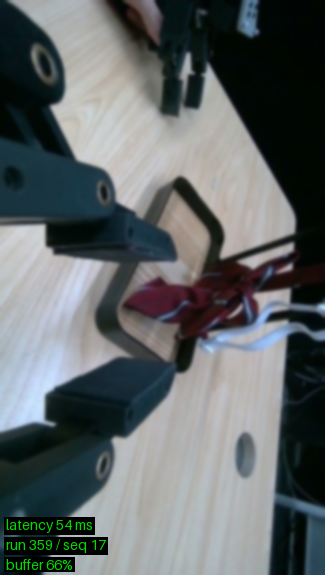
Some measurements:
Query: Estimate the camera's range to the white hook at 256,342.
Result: 0.207 m
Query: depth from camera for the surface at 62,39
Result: 0.285 m
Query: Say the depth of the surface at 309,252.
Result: 1.456 m
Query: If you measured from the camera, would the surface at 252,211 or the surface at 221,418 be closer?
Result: The surface at 221,418
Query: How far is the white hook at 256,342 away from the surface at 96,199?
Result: 0.172 m
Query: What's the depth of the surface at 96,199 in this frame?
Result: 0.067 m
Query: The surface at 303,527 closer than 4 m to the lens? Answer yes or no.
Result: Yes
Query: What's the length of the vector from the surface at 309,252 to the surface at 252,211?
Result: 1.090 m
